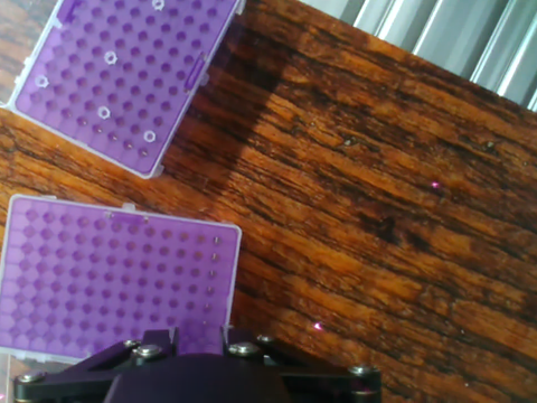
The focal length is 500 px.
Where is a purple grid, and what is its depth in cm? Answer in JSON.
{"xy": [112, 275], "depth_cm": 27.2}
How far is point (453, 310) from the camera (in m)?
0.308
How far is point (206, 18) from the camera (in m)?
0.263
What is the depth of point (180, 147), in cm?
30.9
